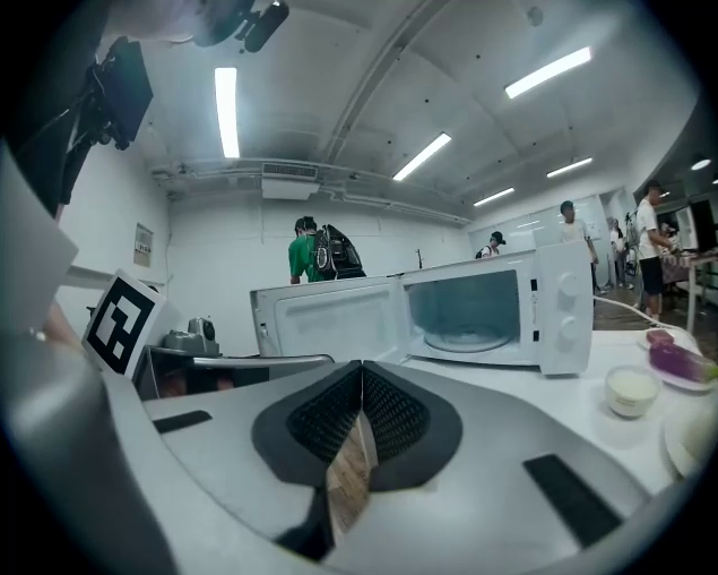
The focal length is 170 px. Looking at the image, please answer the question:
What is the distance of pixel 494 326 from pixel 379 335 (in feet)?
1.236

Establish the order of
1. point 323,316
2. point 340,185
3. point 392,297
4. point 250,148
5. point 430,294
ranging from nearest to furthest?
point 323,316, point 392,297, point 430,294, point 250,148, point 340,185

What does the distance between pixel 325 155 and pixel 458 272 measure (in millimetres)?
3240

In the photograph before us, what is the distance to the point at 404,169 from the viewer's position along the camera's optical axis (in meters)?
2.475

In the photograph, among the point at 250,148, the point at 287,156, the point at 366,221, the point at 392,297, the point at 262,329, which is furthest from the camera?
the point at 366,221

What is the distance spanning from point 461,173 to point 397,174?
2.364m

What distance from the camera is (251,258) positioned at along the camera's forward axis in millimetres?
2632

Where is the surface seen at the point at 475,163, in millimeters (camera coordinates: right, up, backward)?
(2820, 2992, -3046)

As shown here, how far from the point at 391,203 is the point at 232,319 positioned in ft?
12.827

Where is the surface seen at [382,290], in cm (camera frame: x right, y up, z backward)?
(5.9, -0.7, -41.9)

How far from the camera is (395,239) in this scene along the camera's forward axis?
3962mm

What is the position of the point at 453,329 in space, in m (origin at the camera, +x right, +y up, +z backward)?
(0.312, -0.142, -0.511)

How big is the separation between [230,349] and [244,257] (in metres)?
1.551

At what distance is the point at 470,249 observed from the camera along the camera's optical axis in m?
5.292

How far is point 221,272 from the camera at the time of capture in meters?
2.399

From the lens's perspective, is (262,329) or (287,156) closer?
(262,329)

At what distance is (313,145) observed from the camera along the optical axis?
7.415ft

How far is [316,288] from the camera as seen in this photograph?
0.314 metres

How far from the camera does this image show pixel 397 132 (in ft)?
7.614

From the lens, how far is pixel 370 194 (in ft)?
11.056

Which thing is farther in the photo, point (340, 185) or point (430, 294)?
point (340, 185)

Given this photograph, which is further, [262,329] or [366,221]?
[366,221]

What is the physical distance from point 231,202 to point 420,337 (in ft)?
11.929
